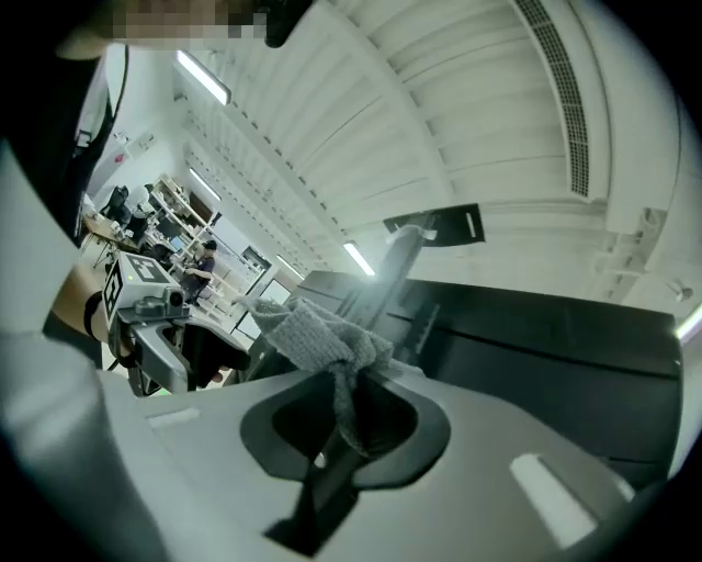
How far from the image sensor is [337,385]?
0.093 metres

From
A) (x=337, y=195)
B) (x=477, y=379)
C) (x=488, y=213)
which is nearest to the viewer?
(x=477, y=379)

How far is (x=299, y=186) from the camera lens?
2093 millimetres

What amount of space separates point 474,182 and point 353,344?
155.4 cm

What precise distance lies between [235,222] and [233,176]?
1715 mm

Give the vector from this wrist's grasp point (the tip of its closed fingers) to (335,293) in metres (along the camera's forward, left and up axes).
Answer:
(0.442, 0.046, 0.008)

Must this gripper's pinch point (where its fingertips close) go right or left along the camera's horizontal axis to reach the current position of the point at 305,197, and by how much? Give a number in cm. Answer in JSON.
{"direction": "left", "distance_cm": 64.1}

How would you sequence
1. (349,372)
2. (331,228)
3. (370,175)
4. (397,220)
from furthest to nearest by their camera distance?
(331,228) → (370,175) → (397,220) → (349,372)

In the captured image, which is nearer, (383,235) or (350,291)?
(350,291)

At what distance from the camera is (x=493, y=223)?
3.781 feet

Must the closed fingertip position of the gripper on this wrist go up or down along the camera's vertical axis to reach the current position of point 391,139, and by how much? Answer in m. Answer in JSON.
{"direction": "up", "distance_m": 1.210}

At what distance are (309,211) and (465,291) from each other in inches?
93.54

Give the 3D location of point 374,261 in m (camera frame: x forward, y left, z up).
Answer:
(2.801, -0.405, 0.313)

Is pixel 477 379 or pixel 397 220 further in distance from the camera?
pixel 397 220

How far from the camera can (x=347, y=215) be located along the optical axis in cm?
222.2

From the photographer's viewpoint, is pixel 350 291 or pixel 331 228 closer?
pixel 350 291

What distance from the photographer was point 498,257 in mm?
1341

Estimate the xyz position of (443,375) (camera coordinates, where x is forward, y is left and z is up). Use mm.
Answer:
(204, -136, -140)

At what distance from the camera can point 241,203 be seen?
3.849m

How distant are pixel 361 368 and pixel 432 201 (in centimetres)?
168.6

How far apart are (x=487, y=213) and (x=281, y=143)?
240.5 cm

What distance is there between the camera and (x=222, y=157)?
238.9 cm

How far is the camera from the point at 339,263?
3669mm

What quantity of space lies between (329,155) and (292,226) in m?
2.192

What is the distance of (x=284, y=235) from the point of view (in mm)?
3557

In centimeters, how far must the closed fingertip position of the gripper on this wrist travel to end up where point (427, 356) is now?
20.1

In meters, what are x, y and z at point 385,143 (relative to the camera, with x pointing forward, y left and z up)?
(1.155, -0.294, 1.161)
